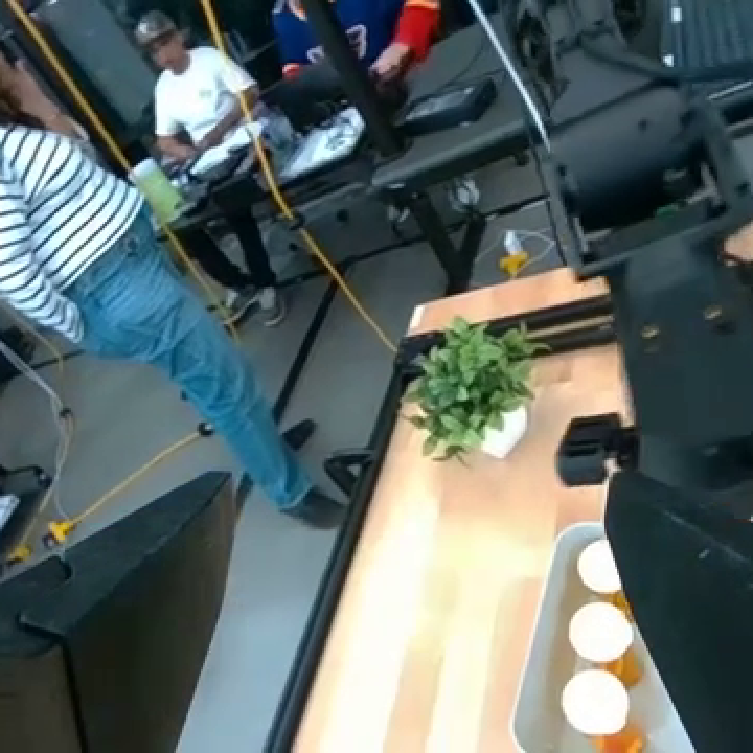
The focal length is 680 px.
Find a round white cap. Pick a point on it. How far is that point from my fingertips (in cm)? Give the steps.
Where the fingertips would meet: at (418, 501), depth ≈ 11.0 cm
Round white cap: at (597, 572), depth ≈ 56.4 cm
Forward = object depth − fingertip depth = 56.4 − 11.0 = 45.4 cm
Right of the fingertips ≈ 19.1 cm
Down from the fingertips ≈ 13.9 cm
Distance = √(forward² + right² + down²) = √(45.4² + 19.1² + 13.9²) = 51.2 cm
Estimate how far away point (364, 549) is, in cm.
79.7
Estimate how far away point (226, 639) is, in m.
2.009
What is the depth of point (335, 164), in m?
1.998
